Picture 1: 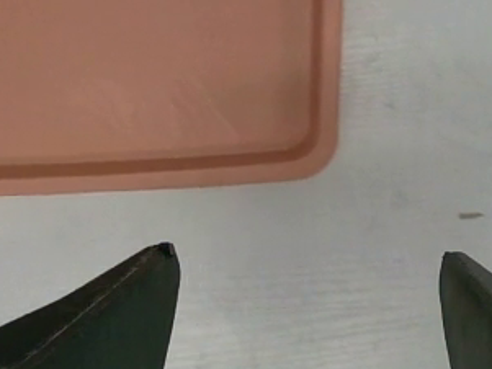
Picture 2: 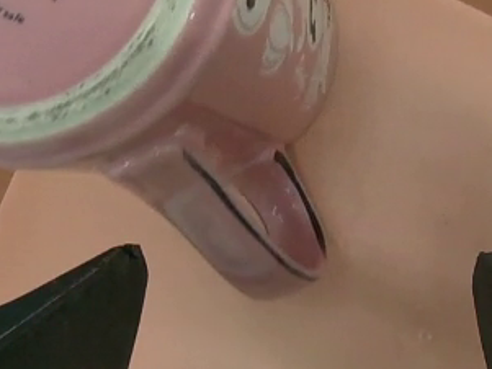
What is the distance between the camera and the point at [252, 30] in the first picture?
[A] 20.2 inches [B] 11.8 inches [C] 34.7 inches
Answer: [B]
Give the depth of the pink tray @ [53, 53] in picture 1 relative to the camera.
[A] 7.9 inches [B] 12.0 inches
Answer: [B]
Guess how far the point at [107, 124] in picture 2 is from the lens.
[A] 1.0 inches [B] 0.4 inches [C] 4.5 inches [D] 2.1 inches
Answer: [C]
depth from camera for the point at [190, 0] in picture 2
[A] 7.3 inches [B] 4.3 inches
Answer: [B]
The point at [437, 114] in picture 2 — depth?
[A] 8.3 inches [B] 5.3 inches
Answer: [A]
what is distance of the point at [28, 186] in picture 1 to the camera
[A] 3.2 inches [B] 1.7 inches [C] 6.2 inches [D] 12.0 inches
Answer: [D]
